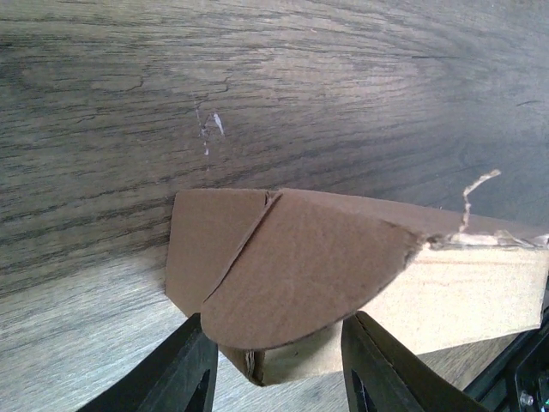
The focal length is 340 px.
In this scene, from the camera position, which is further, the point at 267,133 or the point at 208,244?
the point at 267,133

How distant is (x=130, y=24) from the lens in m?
0.16

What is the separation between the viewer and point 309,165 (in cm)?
21.5

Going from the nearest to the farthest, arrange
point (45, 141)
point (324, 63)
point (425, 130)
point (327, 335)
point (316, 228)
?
1. point (316, 228)
2. point (327, 335)
3. point (45, 141)
4. point (324, 63)
5. point (425, 130)

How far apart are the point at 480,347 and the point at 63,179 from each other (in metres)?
0.37

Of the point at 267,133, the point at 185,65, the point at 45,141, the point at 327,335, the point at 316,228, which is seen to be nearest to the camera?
the point at 316,228

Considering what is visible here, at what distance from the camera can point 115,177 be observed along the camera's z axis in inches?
6.03

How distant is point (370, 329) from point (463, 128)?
30.4 cm

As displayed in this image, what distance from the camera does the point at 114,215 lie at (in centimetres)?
15.3

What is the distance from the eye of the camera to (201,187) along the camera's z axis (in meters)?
0.17

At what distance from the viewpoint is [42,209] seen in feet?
0.45

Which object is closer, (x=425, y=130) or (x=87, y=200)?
(x=87, y=200)

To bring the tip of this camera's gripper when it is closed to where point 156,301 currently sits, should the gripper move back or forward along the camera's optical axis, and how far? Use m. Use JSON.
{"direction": "forward", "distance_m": 0.066}

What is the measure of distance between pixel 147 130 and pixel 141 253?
0.06m

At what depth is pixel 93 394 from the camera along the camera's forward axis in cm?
14.6

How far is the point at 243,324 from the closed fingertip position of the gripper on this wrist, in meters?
0.03

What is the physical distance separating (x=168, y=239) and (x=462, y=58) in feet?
1.05

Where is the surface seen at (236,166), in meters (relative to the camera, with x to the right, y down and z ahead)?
(-0.023, -0.023, 0.187)

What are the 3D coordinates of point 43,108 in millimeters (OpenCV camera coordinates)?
(-98, -42, 139)

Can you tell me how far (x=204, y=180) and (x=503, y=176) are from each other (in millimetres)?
335

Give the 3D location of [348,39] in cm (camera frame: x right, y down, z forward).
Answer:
(5.0, -12.0, 23.7)

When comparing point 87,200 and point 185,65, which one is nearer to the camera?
point 87,200

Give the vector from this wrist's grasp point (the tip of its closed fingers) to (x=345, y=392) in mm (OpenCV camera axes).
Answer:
(45, 90, 132)

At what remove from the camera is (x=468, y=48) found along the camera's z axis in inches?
12.85

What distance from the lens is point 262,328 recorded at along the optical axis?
0.07 m

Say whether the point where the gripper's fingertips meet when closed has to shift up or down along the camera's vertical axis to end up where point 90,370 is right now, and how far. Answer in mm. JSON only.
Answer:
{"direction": "down", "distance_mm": 36}

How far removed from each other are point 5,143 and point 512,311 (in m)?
0.24
